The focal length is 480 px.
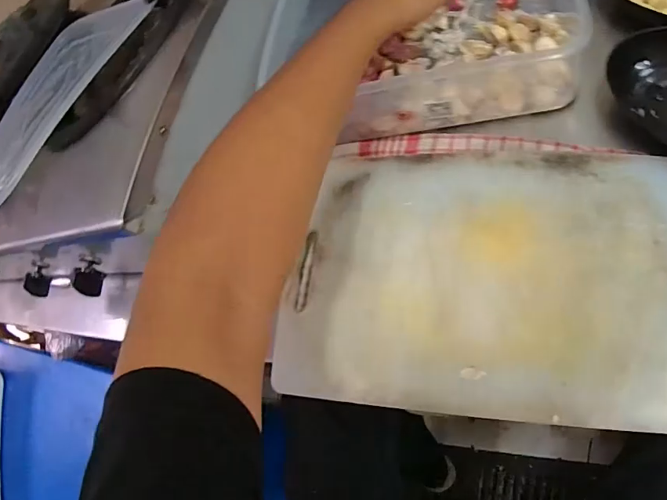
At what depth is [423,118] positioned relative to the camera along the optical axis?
0.417 metres

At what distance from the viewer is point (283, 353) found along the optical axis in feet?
1.425

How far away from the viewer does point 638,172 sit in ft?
1.089

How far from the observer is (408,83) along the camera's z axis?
0.441m

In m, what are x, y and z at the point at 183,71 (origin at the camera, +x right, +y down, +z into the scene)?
(-0.144, -0.168, 0.411)

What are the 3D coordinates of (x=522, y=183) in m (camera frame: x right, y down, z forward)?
(0.152, -0.059, 0.375)

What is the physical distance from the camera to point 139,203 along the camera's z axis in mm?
376

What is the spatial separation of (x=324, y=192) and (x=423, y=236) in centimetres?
11.1

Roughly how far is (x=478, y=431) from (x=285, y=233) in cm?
84.9

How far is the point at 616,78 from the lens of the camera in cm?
33.7

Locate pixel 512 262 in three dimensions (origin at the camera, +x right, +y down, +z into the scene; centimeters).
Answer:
(13.9, 0.7, 36.0)

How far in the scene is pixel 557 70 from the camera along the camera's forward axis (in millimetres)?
380

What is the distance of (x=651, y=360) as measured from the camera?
289 millimetres

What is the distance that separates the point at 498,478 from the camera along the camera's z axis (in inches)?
35.41
